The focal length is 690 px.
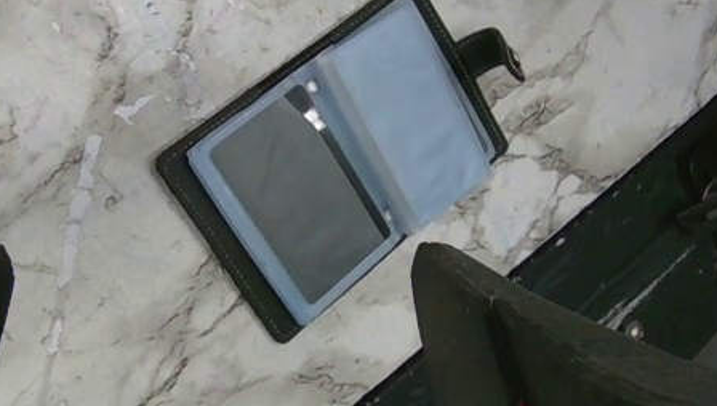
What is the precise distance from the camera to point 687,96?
1.463 feet

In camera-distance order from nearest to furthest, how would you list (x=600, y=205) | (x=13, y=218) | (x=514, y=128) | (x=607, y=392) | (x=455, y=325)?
(x=607, y=392)
(x=455, y=325)
(x=13, y=218)
(x=514, y=128)
(x=600, y=205)

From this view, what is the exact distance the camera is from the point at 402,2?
33.0cm

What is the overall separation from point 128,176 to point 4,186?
0.05 m

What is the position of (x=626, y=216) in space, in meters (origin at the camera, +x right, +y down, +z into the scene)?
(0.150, 0.007, 0.426)

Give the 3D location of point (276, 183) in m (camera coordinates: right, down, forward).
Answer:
(-0.037, -0.009, 0.303)

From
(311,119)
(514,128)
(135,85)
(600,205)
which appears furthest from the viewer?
(600,205)

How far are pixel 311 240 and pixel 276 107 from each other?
62 mm

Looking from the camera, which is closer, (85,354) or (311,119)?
(85,354)

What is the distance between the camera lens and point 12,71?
251mm

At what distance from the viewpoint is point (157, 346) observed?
0.949 ft

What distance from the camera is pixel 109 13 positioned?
268 mm

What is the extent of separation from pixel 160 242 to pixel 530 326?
0.21 metres

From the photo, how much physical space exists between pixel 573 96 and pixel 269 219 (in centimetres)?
19.5

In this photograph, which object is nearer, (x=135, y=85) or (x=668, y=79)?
(x=135, y=85)

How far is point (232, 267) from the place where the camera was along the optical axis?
29.8cm

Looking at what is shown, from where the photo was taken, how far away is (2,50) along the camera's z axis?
24.8 cm

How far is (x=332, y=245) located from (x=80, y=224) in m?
0.11

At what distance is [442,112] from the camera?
1.118 ft

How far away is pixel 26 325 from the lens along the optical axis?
261 mm

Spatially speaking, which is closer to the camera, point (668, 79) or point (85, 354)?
point (85, 354)

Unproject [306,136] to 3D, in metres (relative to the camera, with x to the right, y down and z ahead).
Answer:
(-0.024, -0.030, 0.308)

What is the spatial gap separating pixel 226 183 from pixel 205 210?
1.5 cm
